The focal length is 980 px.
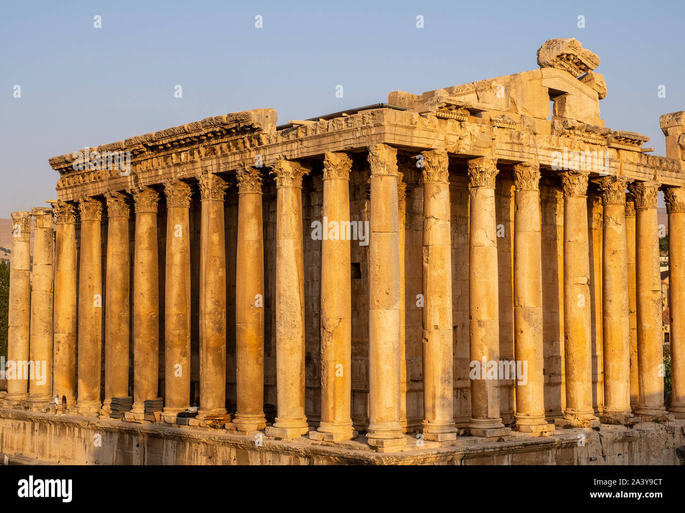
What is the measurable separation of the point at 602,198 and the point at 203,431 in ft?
51.4

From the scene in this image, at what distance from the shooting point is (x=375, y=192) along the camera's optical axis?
26409mm

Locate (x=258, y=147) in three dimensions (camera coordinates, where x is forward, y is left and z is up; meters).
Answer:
(30.17, 2.61, 3.38)

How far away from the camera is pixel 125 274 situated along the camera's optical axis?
36.8 m

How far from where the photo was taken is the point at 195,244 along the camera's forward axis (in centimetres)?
3652

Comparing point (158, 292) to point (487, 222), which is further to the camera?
point (158, 292)

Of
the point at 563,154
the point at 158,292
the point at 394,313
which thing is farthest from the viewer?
the point at 158,292

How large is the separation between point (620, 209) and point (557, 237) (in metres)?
2.45

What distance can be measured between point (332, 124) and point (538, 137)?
23.4ft

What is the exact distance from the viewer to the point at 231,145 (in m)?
31.4

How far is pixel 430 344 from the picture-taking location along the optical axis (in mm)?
27037

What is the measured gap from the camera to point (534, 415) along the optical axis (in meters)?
29.6

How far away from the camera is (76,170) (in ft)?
127

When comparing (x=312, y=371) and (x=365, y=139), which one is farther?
(x=312, y=371)

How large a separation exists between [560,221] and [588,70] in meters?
5.39

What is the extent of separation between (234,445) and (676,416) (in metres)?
16.4

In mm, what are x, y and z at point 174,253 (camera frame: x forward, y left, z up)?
(33736, 5821, 121)

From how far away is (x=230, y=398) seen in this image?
114ft

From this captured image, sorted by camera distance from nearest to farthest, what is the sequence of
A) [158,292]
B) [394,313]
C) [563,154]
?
[394,313] < [563,154] < [158,292]

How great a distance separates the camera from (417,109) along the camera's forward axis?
1150 inches

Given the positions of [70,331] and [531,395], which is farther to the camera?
[70,331]

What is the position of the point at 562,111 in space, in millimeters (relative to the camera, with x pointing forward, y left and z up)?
(32675, -7359, 4867)

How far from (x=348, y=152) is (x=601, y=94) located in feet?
37.8
